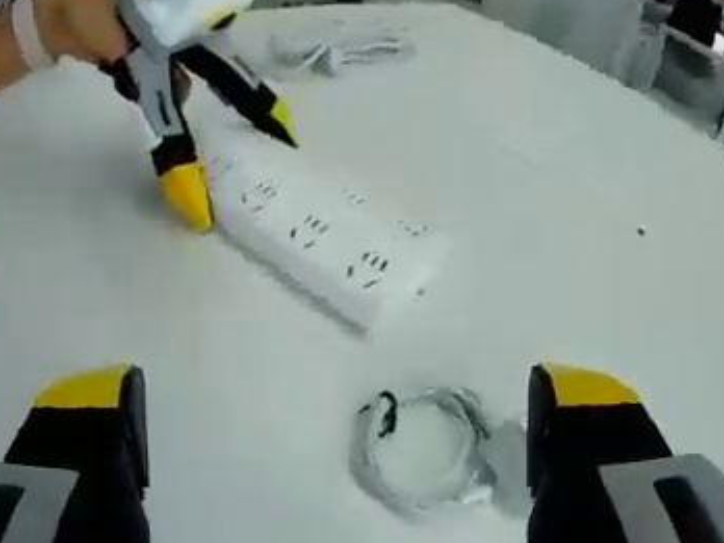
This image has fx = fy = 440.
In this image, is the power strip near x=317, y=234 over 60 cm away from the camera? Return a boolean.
False
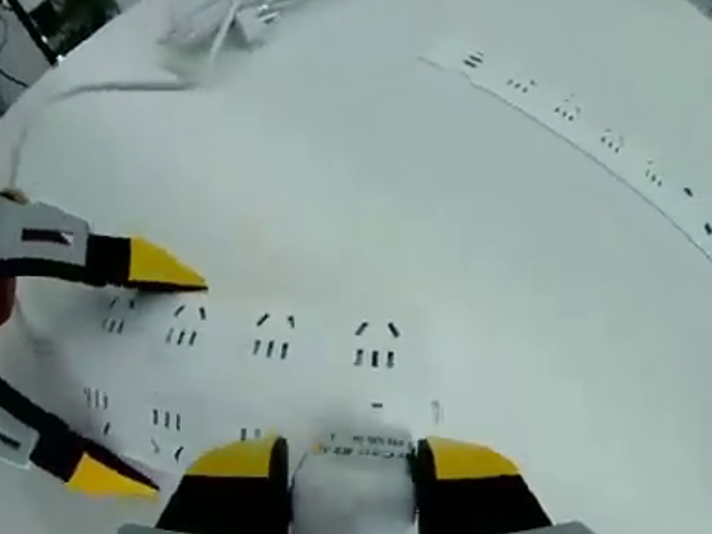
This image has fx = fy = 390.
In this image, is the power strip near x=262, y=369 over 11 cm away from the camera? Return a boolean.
True
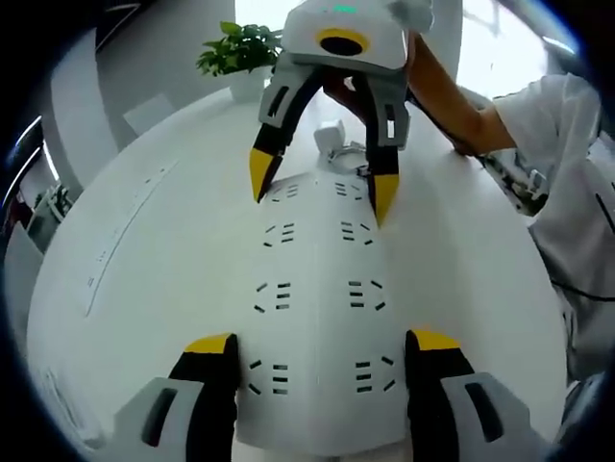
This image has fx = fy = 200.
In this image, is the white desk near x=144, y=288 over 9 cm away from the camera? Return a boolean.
True
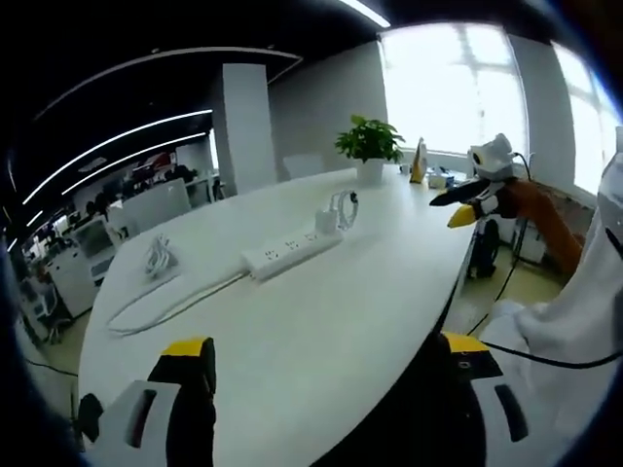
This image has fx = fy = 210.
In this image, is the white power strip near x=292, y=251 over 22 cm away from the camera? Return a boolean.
True
